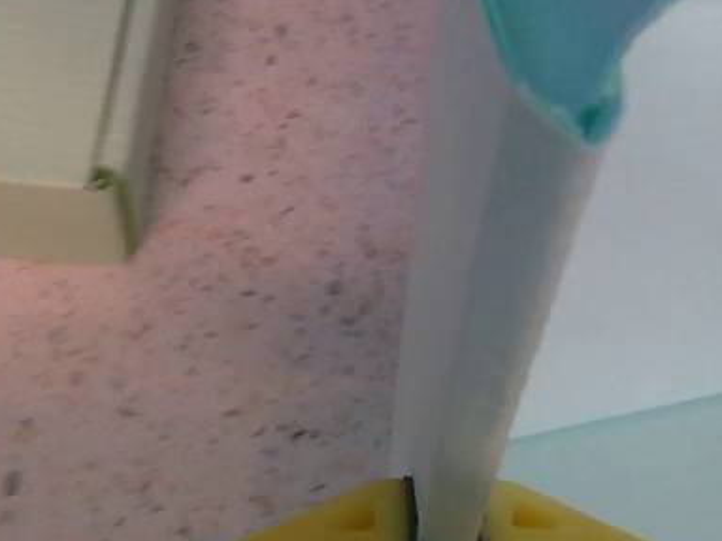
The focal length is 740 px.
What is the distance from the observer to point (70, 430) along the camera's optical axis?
17.2 cm

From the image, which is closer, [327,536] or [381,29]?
[327,536]

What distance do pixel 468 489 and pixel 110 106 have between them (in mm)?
124

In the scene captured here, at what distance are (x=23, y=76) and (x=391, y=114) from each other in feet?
0.331

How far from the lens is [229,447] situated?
17.6cm

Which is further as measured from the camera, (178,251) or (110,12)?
(178,251)

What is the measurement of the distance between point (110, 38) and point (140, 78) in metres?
0.012

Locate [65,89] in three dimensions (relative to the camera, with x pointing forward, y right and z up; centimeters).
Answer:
(15.9, -6.2, 3.8)

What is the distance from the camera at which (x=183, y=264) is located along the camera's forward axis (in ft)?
0.627

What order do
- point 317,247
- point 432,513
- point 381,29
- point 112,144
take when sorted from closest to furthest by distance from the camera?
point 432,513 < point 112,144 < point 317,247 < point 381,29

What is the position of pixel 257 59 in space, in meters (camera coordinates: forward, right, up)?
(0.219, -0.030, 0.062)

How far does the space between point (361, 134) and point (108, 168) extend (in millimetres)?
83

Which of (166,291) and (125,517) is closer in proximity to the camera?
(125,517)

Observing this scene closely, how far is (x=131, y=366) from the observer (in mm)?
179

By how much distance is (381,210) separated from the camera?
0.207 m

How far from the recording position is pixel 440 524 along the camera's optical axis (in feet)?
0.226

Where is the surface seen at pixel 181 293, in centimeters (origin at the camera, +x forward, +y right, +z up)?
(18.8, -4.4, -0.6)

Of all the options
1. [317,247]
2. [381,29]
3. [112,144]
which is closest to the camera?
[112,144]

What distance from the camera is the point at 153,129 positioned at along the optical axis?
193 millimetres

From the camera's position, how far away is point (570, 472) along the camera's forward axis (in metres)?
0.126

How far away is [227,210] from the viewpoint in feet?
0.652

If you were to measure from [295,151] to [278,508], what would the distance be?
0.314ft
